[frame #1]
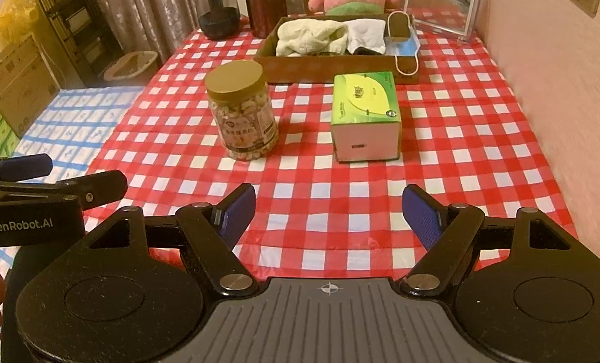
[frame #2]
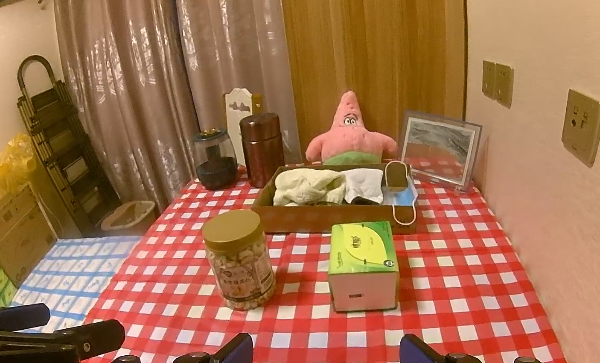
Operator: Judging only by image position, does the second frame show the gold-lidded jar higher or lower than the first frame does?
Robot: lower
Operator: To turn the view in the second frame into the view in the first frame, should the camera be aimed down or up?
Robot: down
